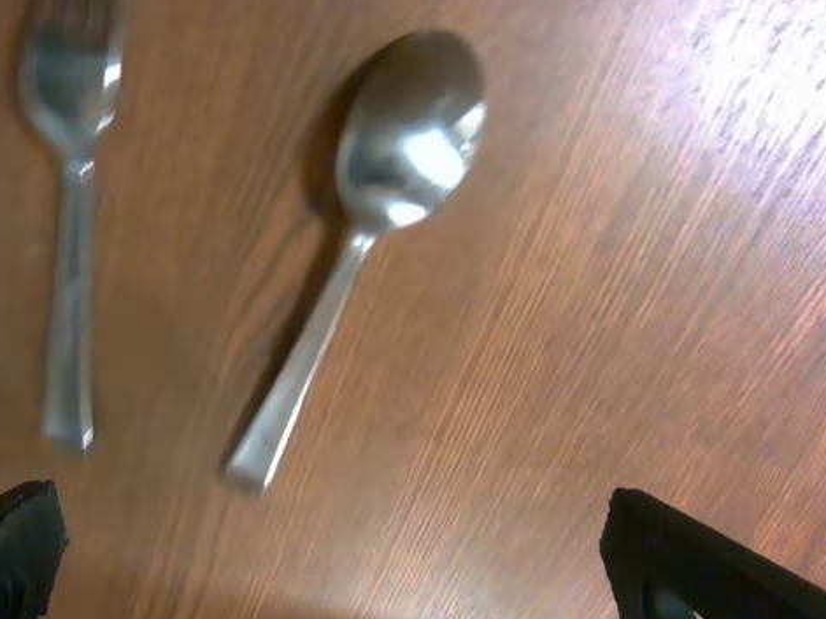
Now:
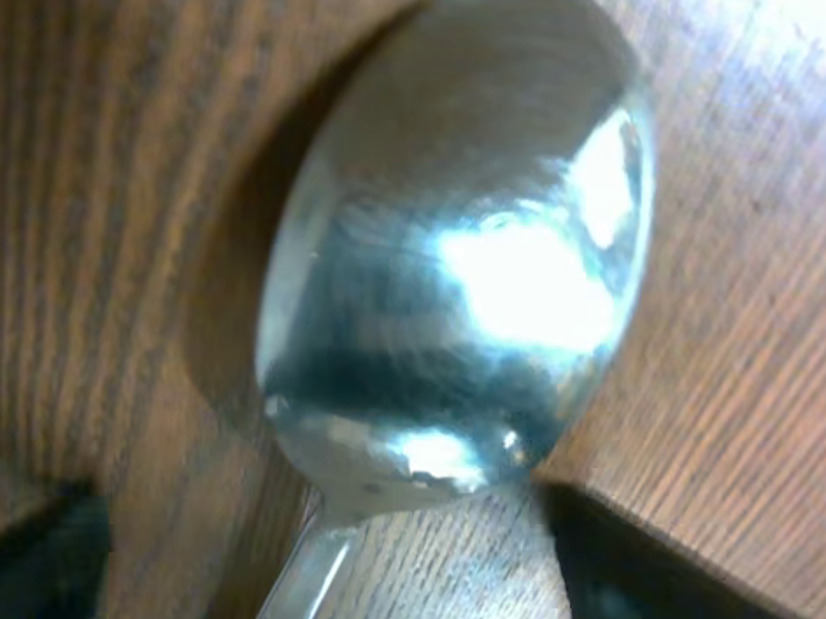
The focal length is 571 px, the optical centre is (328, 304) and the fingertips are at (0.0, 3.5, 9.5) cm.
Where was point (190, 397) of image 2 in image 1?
[298, 194]
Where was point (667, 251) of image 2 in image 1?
[499, 139]
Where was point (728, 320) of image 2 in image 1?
[526, 172]
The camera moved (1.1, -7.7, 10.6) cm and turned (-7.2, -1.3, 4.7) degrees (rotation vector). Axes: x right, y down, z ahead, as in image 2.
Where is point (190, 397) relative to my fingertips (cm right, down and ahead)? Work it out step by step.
Match in image 1: (298, 194)
Lens distortion: small
Corrected for the turn = (298, 194) rotated by (7.2, 1.3, -4.7) degrees = (298, 120)
Shift in y = 120 - 397 = -277 px
Pixels from centre = 120 - 304 = -184 px
Depth = (focal length * move down - pixels from centre * move ahead) / shift = (571 * (-7.7) - (-184) * 10.6) / (-277) = (-4396.7 - (-1950.4)) / (-277) = -2446.3 / (-277) = 8.8 cm
Right of the camera = (x - centre x) * depth / focal length = (190 - 328) * 8.8 / 571 = -2.1 cm
Down from the camera = (y - centre y) * depth / focal length = (397 - 304) * 8.8 / 571 = 1.4 cm
From the fingertips = (right, down, depth) - fingertips = (-2.1, 1.4, 8.8) - (0.0, 3.5, 9.5) = (-2.1, -2.1, -0.7) cm
Would the fingertips close on that exact spot? no
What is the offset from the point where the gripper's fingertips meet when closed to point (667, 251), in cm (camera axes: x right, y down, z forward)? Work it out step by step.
Match in image 1: (499, 139)
Lens distortion: small
Corrected for the turn = (499, 139) rotated by (7.2, 1.3, -4.7) degrees = (504, 41)
Shift in y = 41 - 251 = -210 px
Pixels from centre = 41 - 304 = -263 px
Depth = (focal length * move down - pixels from centre * move ahead) / shift = (571 * (-7.7) - (-263) * 10.6) / (-210) = (-4396.7 - (-2787.8)) / (-210) = -1608.9 / (-210) = 7.7 cm
Right of the camera = (x - centre x) * depth / focal length = (667 - 328) * 7.7 / 571 = 4.6 cm
Down from the camera = (y - centre y) * depth / focal length = (251 - 304) * 7.7 / 571 = -0.7 cm
From the fingertips = (right, down, depth) - fingertips = (4.6, -0.7, 7.7) - (0.0, 3.5, 9.5) = (4.6, -4.2, -1.8) cm
Would the fingertips close on that exact spot? no
